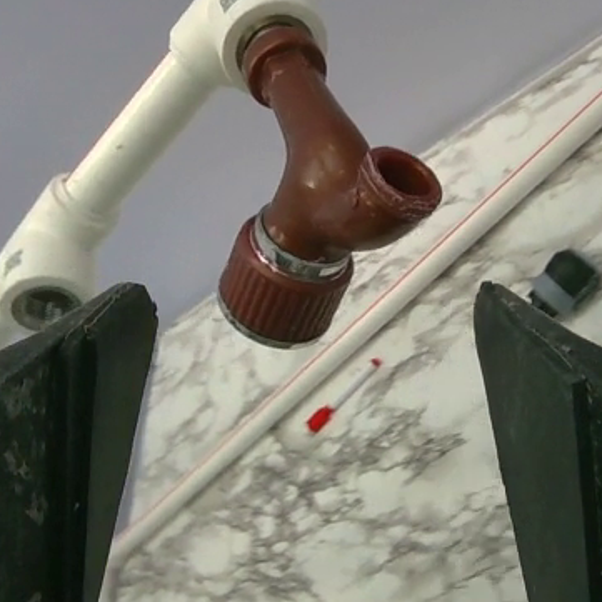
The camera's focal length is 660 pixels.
<question>is the gripper's straight-ahead path more than 3.6 centimeters wide of the brown faucet? Reply YES or NO.</question>
<answer>NO</answer>
<question>Does a forward translation of 4 centimeters leave the gripper's fingertips short of the point level with the ribbed knob? Reply YES or NO.</question>
<answer>NO</answer>
<question>Would the gripper's straight-line trajectory pass within 2 centimeters of the ribbed knob? Reply YES or NO.</question>
<answer>NO</answer>
